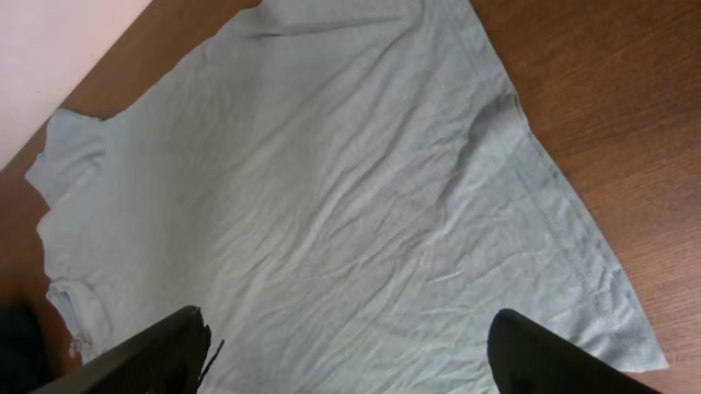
Ignoring sideways offset, the fabric at (322, 193) is ahead of the fingertips along the approach axis by 261 millimetres.
